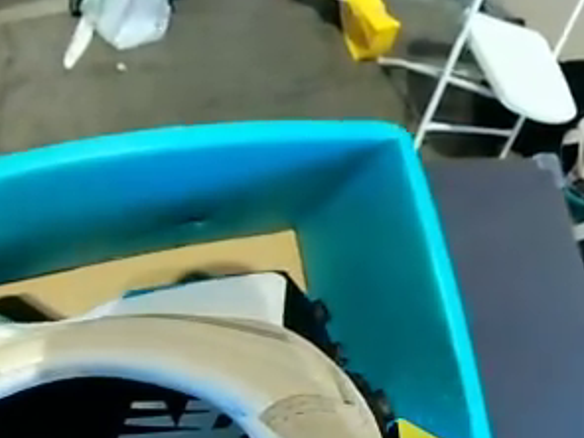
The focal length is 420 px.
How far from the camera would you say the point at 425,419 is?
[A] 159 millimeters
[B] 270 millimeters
A
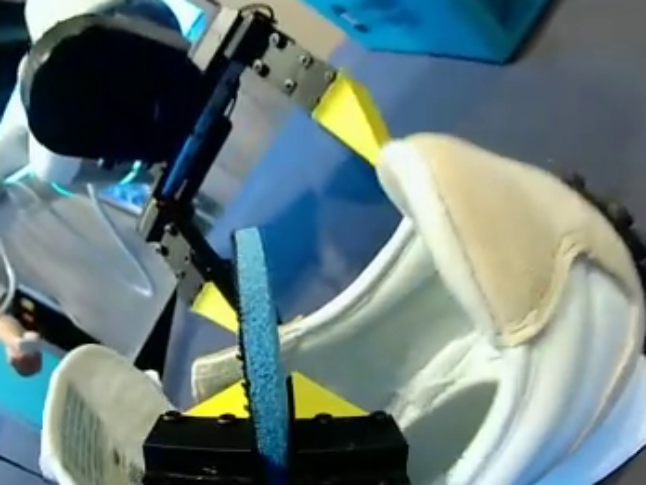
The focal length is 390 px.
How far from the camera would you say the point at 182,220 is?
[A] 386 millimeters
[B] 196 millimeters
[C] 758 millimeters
B
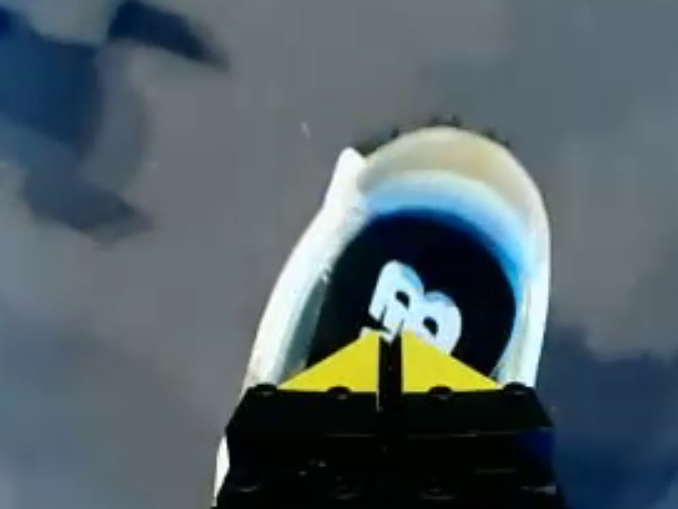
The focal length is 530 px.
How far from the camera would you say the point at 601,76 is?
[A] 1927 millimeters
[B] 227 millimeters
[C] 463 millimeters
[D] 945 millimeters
B
